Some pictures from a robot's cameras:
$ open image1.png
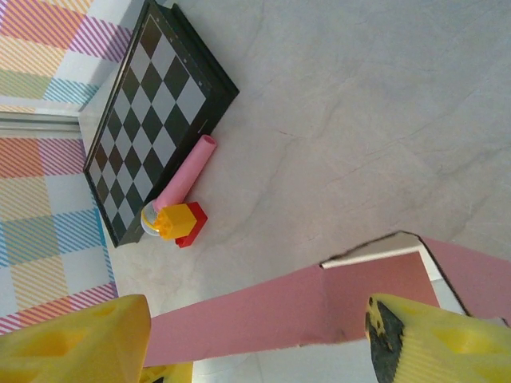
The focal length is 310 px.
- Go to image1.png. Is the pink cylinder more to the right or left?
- left
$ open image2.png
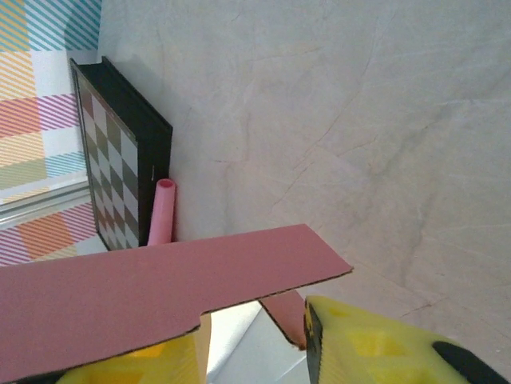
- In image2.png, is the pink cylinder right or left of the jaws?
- left
